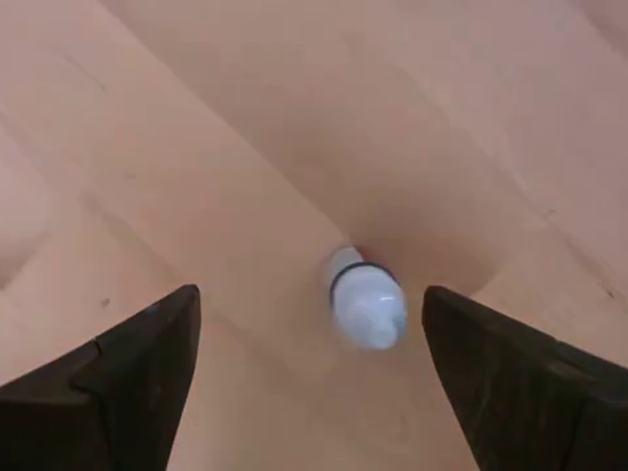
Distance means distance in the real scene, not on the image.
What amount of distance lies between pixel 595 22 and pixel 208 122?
119 millimetres

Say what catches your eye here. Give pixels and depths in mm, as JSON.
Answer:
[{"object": "tiny food coloring bottle", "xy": [364, 304], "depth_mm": 107}]

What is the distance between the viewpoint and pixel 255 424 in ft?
0.494

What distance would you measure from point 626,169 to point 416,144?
67 millimetres

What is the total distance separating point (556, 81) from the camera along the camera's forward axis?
0.133 m

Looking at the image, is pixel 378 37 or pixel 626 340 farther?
pixel 626 340

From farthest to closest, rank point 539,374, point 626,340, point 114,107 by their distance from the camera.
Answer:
point 626,340, point 114,107, point 539,374

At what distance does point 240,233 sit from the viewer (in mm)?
137

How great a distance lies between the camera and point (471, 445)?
8.7 cm

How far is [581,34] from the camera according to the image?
131 mm

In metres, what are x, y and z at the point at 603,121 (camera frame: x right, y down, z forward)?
(0.089, -0.035, 0.136)

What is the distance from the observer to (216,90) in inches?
5.04

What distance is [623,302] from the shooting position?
14.9 centimetres

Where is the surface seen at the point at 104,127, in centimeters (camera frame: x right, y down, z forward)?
(-6.6, -3.4, 12.8)

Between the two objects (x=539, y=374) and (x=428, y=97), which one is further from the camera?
(x=428, y=97)

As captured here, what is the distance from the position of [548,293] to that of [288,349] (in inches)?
3.52

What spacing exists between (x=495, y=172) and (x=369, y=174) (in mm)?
40

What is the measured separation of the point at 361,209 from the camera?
138 millimetres
